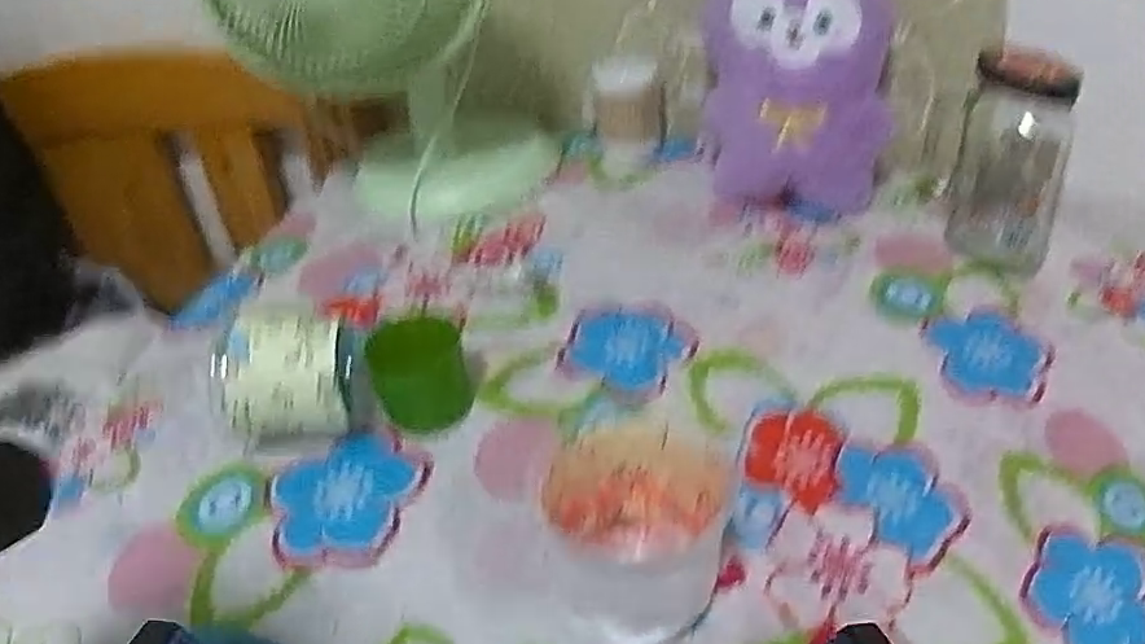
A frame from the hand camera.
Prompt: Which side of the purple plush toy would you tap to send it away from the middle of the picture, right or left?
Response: Left.

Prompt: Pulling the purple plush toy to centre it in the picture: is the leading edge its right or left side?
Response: Left.

